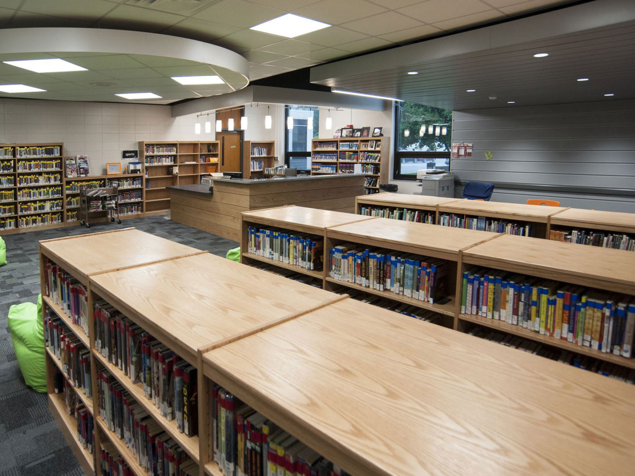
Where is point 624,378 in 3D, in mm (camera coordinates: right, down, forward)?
(1508, 695, 2229)

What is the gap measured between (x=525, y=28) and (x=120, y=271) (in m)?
4.17

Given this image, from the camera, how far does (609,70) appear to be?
528 centimetres

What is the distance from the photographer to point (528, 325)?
2.41 metres

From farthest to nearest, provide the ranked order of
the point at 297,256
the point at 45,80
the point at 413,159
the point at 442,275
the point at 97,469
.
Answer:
1. the point at 413,159
2. the point at 45,80
3. the point at 297,256
4. the point at 442,275
5. the point at 97,469

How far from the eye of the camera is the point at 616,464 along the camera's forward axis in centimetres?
87

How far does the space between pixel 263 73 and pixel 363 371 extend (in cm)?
732

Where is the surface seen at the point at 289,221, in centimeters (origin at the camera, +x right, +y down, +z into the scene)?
(-23, -13, 341)

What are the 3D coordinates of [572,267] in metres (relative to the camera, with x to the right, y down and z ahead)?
(1.27, 0.15, 2.23)

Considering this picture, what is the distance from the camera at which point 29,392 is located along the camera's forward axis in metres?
3.25

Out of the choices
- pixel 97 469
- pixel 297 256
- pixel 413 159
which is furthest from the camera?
pixel 413 159

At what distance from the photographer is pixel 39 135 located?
9.51m

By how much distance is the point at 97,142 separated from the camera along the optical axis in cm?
1044

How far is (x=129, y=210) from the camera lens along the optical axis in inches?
431

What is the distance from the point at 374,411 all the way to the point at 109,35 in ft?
15.0

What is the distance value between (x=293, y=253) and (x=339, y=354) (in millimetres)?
2253

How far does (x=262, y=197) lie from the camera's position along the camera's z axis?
7.90m

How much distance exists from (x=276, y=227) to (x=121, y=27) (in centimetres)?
300

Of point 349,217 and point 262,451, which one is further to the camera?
point 349,217

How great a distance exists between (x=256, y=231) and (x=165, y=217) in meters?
8.03

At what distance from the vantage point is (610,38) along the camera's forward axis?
13.3 ft

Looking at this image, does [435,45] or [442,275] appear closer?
[442,275]

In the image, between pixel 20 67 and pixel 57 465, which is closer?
pixel 57 465
